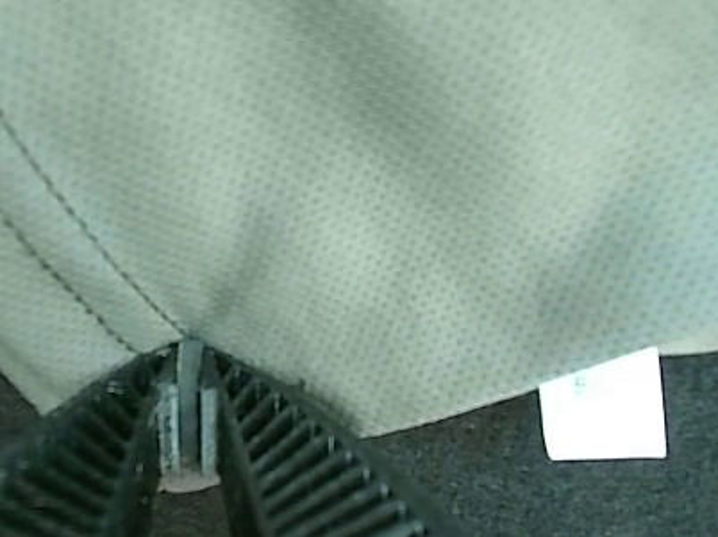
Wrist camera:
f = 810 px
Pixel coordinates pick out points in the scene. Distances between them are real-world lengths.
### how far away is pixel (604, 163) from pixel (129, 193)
They're about 8.5 cm apart.

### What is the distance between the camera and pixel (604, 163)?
It's about 15.1 cm away.

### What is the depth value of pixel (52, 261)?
14.0 cm or so.

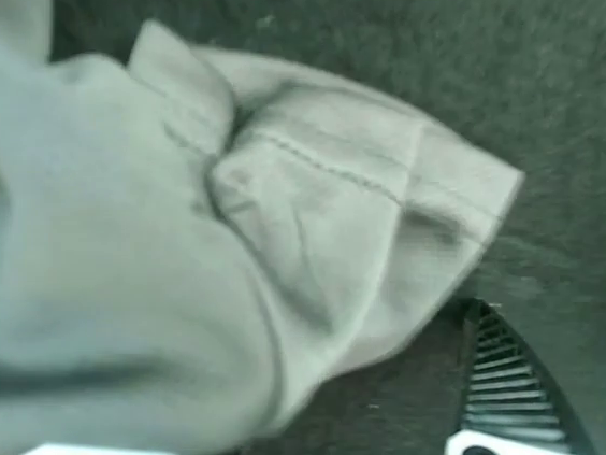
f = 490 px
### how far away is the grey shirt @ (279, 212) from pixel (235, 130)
They're about 2.5 cm apart.

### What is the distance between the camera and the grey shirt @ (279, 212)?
It's about 12.4 cm away.

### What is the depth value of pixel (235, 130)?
12.8 cm or so.

